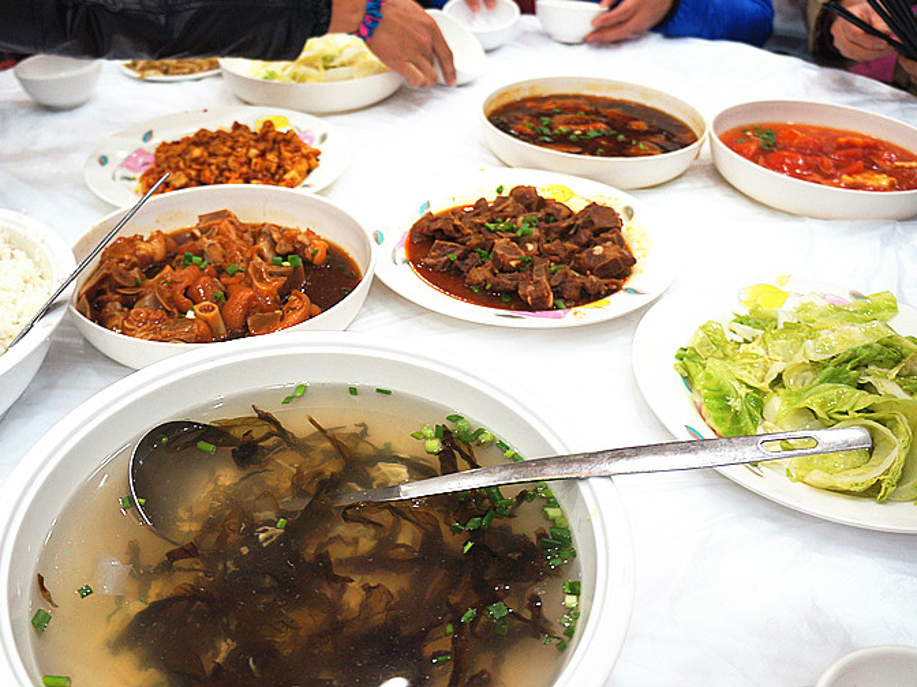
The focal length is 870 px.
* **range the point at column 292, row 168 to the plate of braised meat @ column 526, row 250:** 210 millimeters.
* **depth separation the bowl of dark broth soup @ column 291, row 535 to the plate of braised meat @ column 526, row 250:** 192 millimeters.
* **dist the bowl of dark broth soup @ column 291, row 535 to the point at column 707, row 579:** 196 millimeters.
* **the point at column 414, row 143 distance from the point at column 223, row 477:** 447 millimeters.
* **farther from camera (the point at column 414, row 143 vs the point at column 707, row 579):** The point at column 414, row 143.
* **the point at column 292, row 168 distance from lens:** 693 millimeters.
